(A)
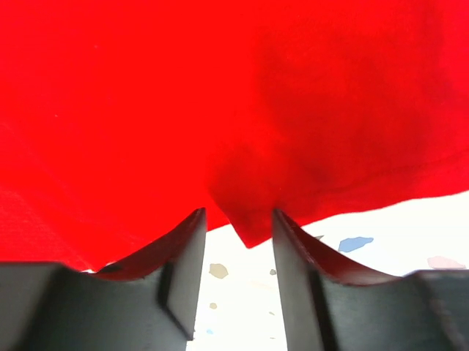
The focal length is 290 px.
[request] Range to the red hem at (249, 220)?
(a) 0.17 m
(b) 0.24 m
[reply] (a) 0.17 m
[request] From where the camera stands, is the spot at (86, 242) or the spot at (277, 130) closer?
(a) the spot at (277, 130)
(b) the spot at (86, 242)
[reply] (a) the spot at (277, 130)
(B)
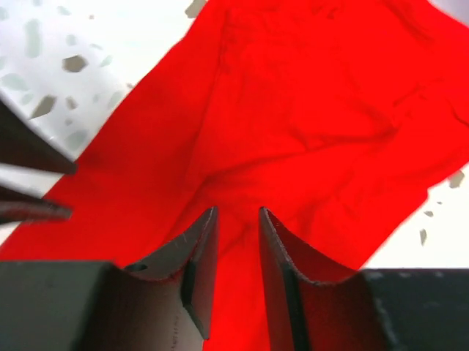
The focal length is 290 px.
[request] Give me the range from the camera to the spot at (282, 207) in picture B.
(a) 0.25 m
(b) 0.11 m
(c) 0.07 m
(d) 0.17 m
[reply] (a) 0.25 m
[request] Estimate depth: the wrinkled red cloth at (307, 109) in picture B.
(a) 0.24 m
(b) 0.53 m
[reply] (a) 0.24 m
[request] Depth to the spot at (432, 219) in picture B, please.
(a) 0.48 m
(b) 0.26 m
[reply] (b) 0.26 m
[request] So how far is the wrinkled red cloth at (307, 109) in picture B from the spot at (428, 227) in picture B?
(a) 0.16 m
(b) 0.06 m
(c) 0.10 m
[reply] (a) 0.16 m
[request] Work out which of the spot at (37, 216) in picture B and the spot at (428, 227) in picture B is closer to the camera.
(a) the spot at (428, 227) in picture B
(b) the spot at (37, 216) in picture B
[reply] (b) the spot at (37, 216) in picture B
